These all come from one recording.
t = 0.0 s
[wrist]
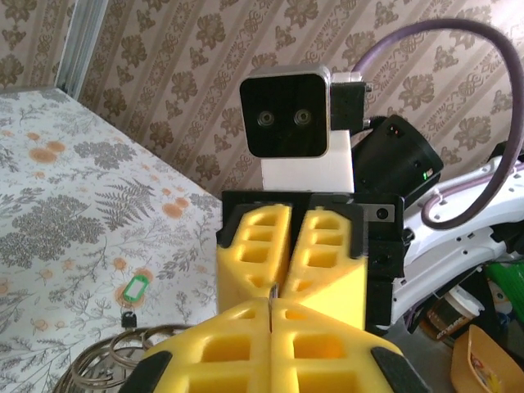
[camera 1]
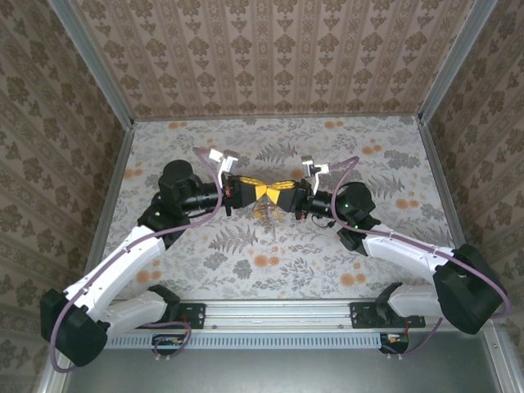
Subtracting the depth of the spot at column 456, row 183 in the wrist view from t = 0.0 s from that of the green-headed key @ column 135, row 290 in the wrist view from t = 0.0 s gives 11.4 cm.
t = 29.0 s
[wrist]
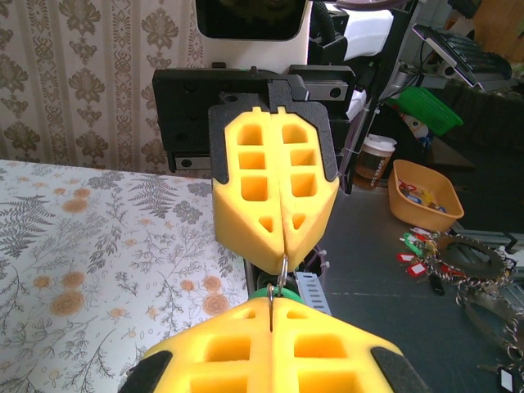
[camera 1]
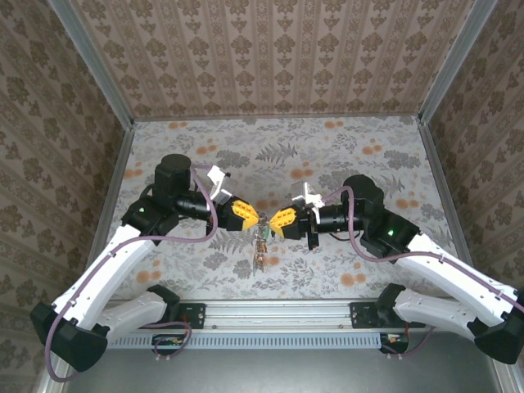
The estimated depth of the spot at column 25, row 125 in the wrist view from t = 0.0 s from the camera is 58.1 cm.
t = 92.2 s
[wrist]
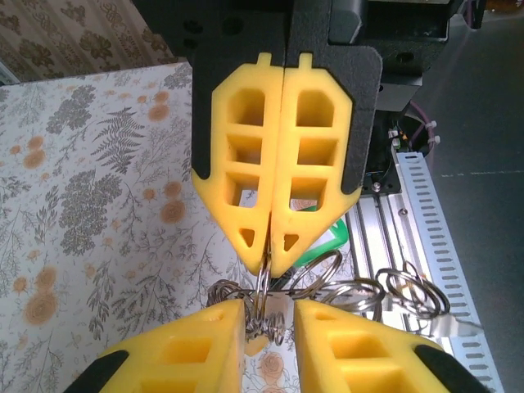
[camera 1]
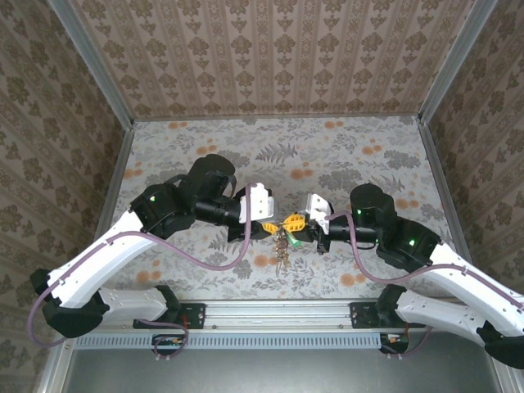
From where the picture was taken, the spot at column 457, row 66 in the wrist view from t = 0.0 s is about 60.1 cm away.
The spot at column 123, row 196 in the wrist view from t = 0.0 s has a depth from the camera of 58.4 cm.
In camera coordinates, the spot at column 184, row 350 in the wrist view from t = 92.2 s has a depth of 7.3 cm.
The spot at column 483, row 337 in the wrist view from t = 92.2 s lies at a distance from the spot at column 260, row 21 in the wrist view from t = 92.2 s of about 42.4 cm.
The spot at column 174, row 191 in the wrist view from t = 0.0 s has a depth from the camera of 68.0 cm.
